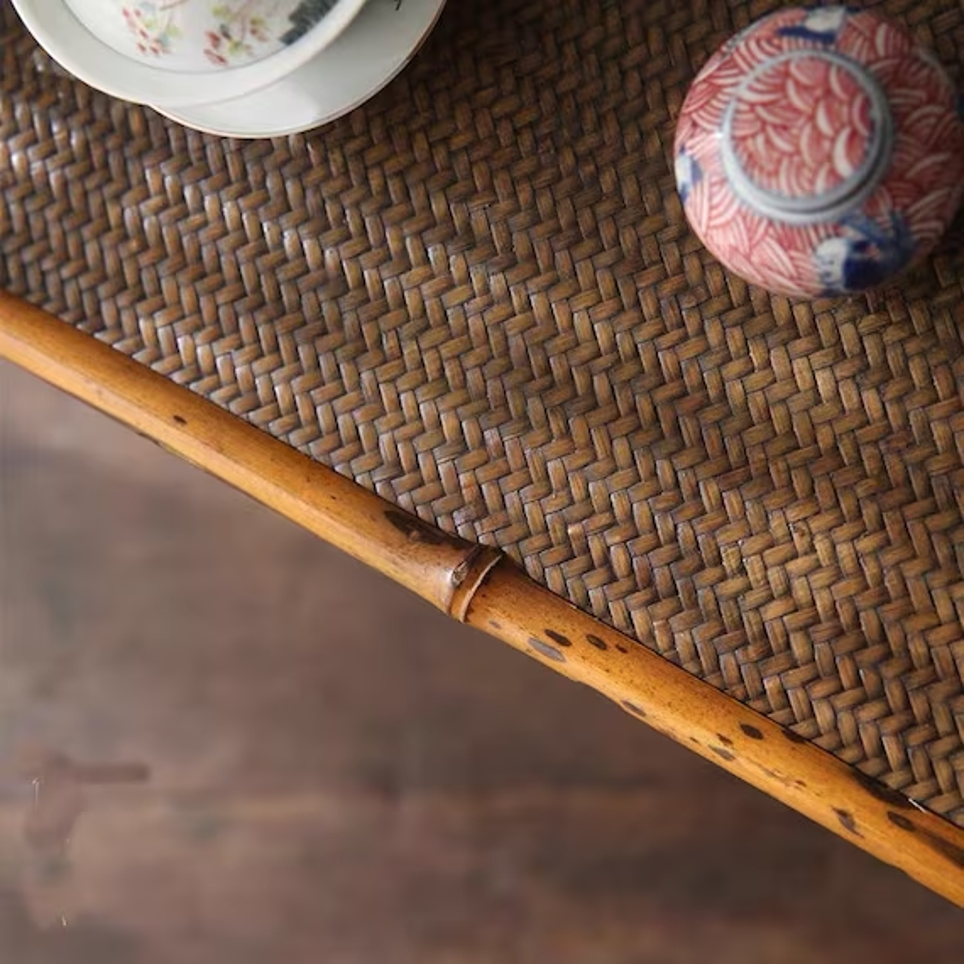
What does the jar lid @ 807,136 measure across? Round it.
4 centimetres.
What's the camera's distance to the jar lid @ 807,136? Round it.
44 centimetres.
